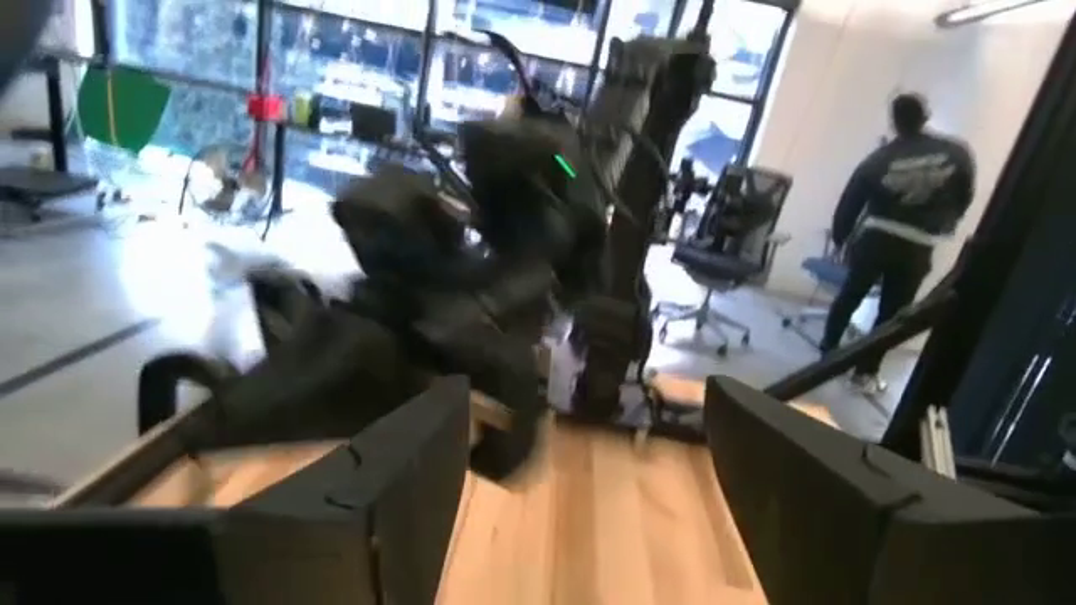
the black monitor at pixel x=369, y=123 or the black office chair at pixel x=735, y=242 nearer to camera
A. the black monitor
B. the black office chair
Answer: B. the black office chair
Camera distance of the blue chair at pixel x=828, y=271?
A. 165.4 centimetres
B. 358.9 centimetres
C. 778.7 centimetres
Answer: B. 358.9 centimetres
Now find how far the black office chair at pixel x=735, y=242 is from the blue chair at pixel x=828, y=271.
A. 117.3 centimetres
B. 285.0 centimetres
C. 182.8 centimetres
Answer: A. 117.3 centimetres
